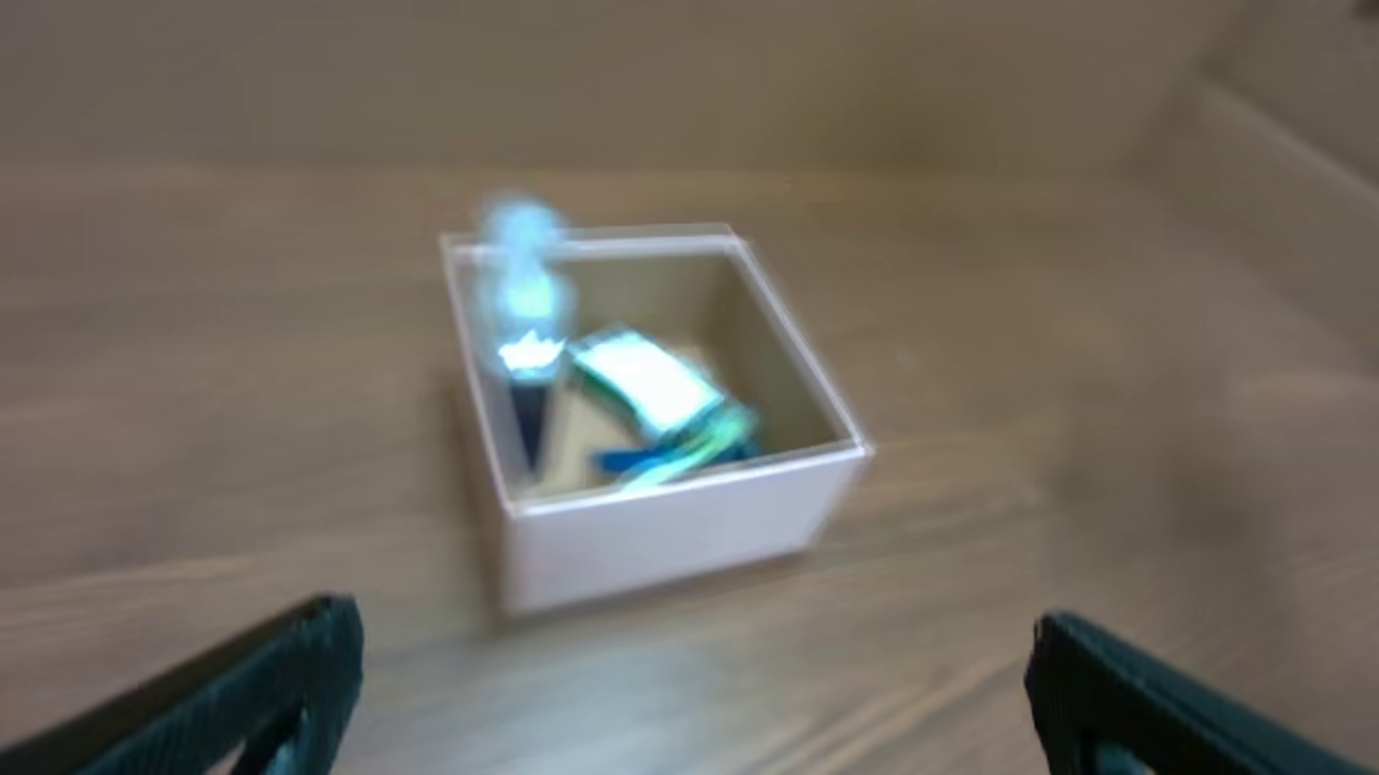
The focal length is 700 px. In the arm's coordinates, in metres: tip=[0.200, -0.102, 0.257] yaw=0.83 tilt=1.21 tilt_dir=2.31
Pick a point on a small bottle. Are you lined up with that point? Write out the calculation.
Small bottle: pixel (524, 291)
Where the gripper would land if lowered straight down: below the image
Offset right in the image ≈ -0.050 m
Offset up in the image ≈ 0.223 m
Image right, in the arm's axes = (cos(yaw), sin(yaw)) = (cos(0.83), sin(0.83)) = (0.675, 0.738)
Image up, in the arm's axes = (-sin(yaw), cos(yaw)) = (-0.738, 0.675)
Move = offset right × image right + offset up × image up = -0.050 × (0.675, 0.738) + 0.223 × (-0.738, 0.675) = (-0.198, 0.114) m
New position = tip + move = (0.200, -0.102) + (-0.198, 0.114) = (0.002, 0.012) m
Length of the move = √((-0.198)² + 0.114²) = 0.228 m
Lined up (within 0.02 m)? 0.228 ≥ 0.02, so no
